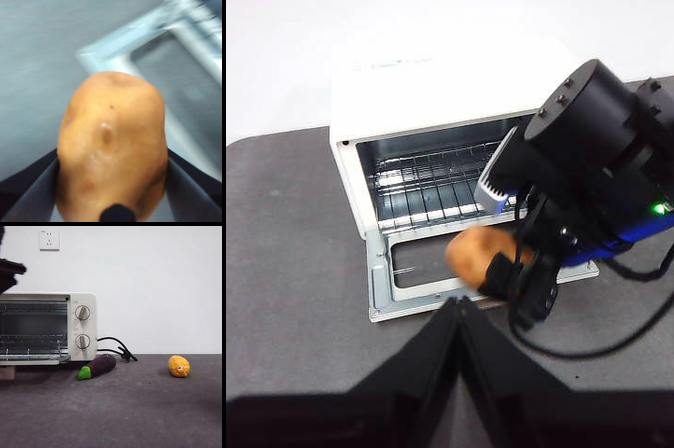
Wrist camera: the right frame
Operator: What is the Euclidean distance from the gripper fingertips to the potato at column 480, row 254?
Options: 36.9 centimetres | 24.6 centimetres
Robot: 24.6 centimetres
